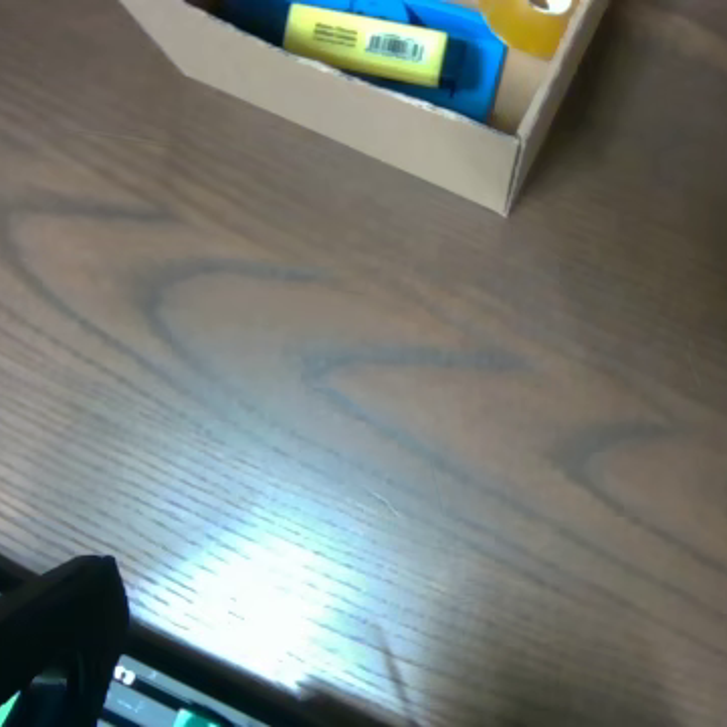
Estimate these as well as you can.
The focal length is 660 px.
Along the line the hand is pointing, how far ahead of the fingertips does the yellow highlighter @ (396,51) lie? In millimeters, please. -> Around 264 millimeters forward.
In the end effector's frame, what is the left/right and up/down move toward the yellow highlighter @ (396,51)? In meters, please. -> The gripper should go 0.015 meters to the left and 0.076 meters up.
